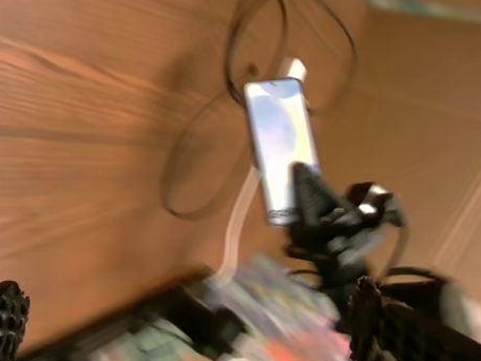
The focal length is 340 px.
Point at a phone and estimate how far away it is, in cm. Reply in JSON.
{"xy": [284, 146], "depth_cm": 37.5}
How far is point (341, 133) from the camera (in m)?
1.029
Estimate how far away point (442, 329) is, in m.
0.067
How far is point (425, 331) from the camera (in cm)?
6.8
